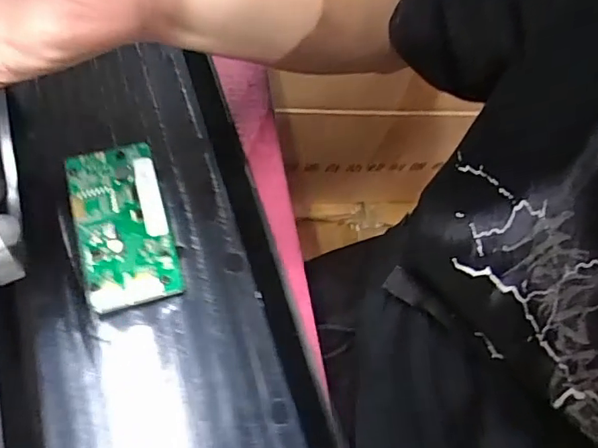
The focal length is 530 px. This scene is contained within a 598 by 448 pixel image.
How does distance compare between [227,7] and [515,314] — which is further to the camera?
[515,314]

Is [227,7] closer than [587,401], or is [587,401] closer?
[227,7]

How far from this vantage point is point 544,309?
1.085 ft

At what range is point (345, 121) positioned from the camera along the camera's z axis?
0.711 m

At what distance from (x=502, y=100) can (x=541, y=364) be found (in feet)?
0.527

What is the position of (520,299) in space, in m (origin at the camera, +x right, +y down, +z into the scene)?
(0.143, 0.050, 0.357)

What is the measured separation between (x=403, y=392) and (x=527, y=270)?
14.5cm

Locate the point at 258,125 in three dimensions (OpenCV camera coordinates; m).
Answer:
(-0.026, -0.062, 0.334)

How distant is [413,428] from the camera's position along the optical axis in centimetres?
41.6

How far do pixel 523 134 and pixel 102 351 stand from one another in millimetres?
265

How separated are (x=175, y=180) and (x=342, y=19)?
0.132 metres

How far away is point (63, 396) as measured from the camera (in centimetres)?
24.6

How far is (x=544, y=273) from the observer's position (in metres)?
0.331

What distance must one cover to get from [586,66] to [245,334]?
0.720 ft

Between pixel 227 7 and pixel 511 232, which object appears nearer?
pixel 227 7

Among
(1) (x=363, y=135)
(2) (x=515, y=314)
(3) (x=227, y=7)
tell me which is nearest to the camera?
(3) (x=227, y=7)

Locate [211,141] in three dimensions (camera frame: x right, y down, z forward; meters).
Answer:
(-0.055, -0.051, 0.324)

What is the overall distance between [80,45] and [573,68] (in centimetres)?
23.9

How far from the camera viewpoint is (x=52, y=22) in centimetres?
19.8

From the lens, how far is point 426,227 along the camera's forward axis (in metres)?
0.409

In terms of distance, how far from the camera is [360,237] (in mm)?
944

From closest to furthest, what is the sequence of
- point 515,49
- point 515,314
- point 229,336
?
point 229,336 → point 515,49 → point 515,314

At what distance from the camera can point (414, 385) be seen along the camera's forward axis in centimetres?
42.6
